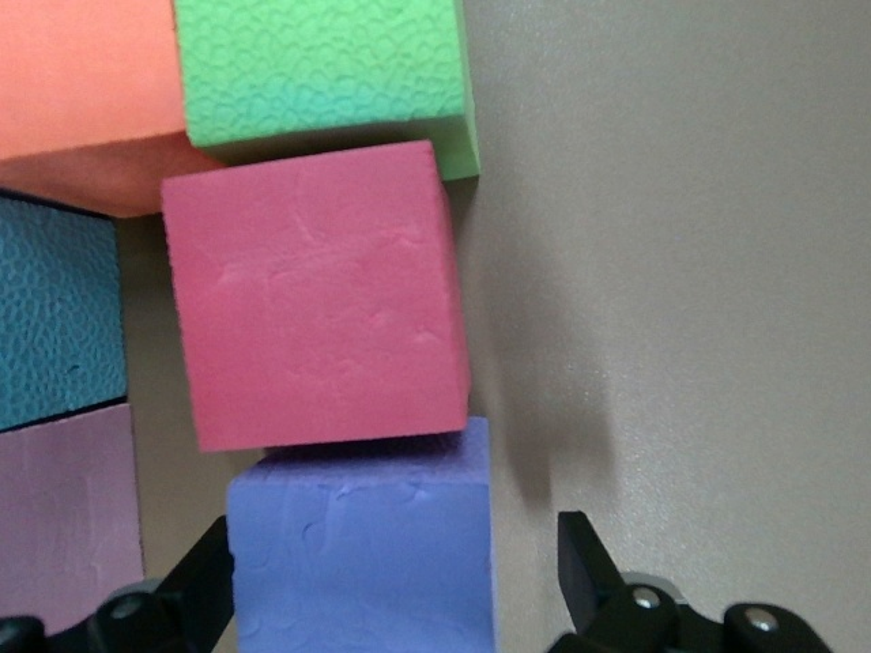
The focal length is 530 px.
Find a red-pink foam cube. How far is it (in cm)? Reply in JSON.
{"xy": [316, 268], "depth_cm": 10.7}
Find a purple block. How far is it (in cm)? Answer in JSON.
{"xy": [71, 550], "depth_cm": 15.1}
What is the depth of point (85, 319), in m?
0.16
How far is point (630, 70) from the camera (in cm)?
15.9
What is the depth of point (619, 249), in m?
0.16
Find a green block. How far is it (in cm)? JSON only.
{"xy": [289, 78], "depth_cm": 10.5}
